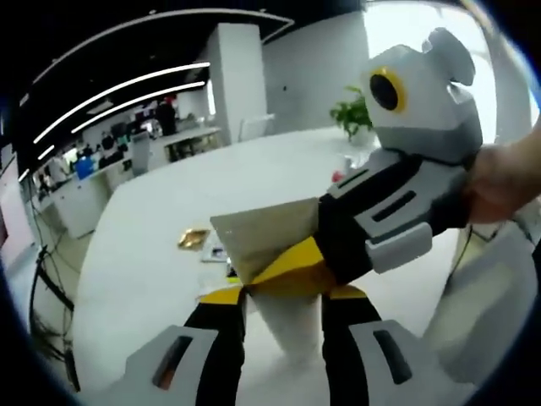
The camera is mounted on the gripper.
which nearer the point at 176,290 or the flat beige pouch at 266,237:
flat beige pouch at 266,237
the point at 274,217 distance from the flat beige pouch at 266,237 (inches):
0.5
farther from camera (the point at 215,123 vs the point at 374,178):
point at 215,123
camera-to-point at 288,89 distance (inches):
116.5
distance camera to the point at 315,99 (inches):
104.2
